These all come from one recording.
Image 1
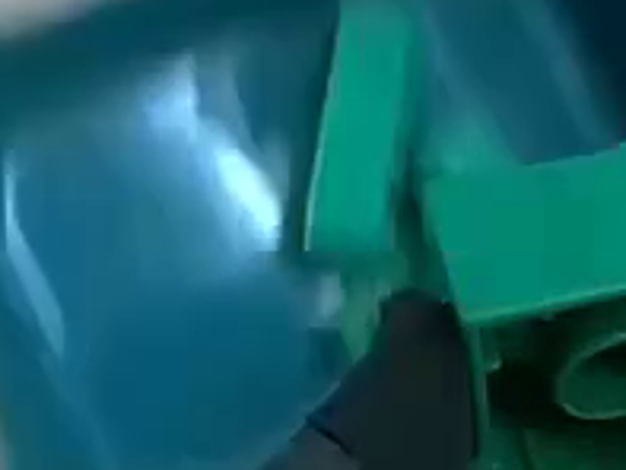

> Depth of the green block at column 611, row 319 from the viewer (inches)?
3.7
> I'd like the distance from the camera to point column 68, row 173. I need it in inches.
10.7
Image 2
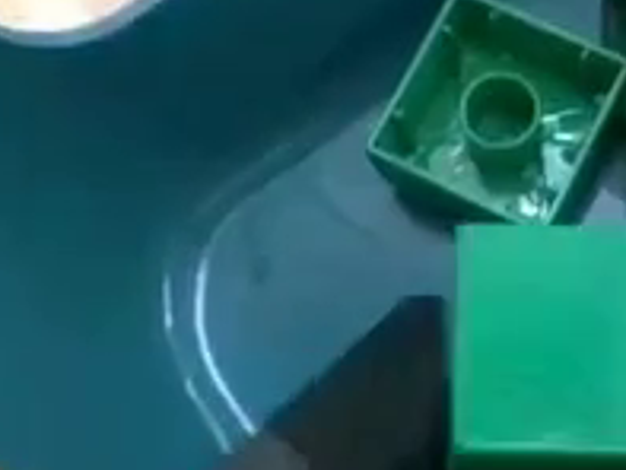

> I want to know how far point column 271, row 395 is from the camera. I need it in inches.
6.8
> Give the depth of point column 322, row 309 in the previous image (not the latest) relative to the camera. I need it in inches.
10.4
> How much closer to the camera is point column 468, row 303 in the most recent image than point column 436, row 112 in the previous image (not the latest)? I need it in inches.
7.3
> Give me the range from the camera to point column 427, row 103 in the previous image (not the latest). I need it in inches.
10.8
